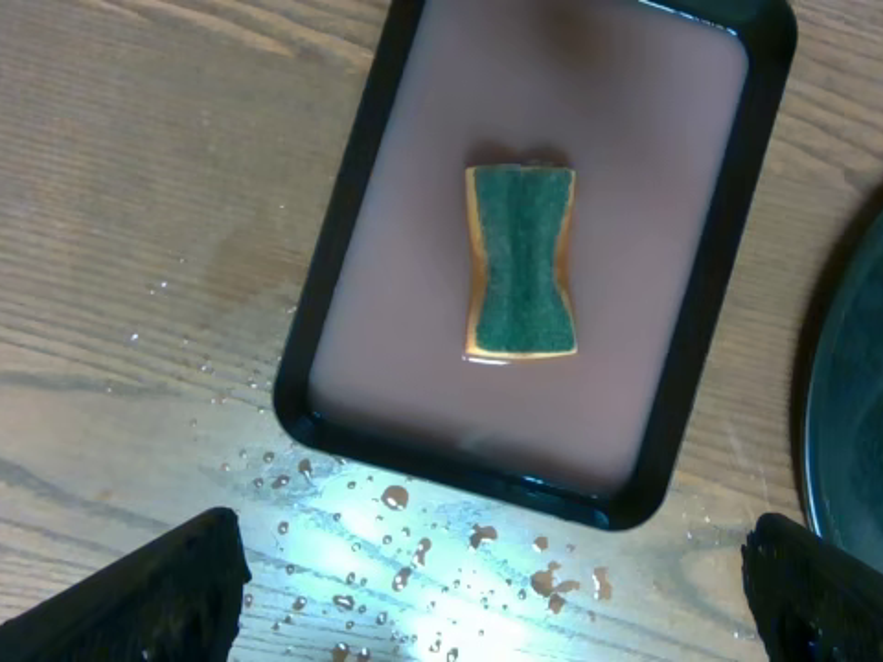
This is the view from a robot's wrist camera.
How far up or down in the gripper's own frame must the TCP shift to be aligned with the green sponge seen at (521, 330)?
2 in down

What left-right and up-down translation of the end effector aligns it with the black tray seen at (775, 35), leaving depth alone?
6 in to the right, 3 in up

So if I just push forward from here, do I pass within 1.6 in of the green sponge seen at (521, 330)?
Nope

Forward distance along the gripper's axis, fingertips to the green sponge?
7 in

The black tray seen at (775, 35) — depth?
12 in

